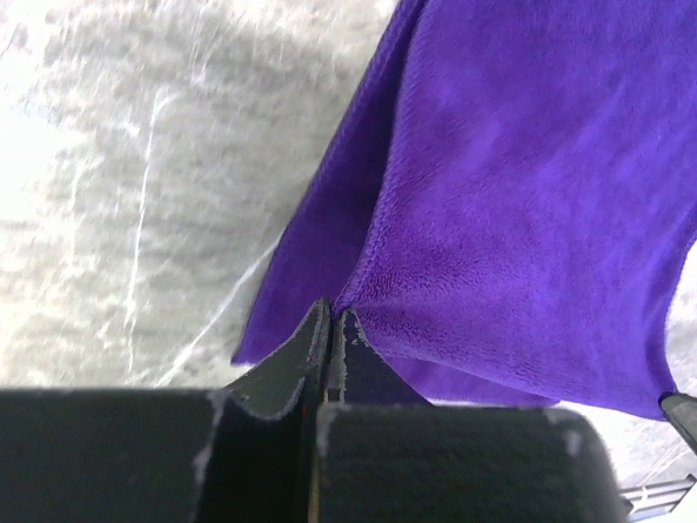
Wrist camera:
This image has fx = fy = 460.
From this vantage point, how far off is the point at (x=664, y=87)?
Maybe 0.261 m.
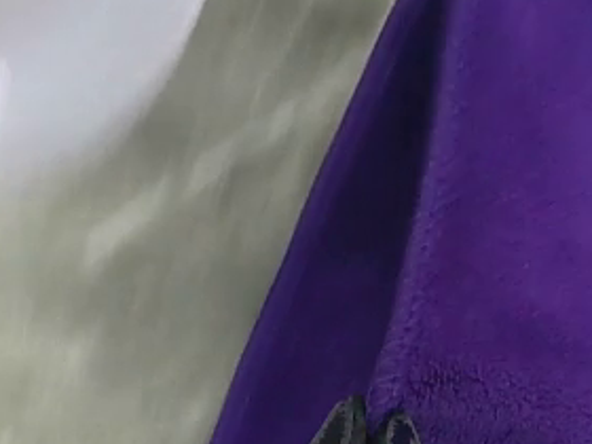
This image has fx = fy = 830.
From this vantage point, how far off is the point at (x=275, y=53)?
Maybe 0.203 m.
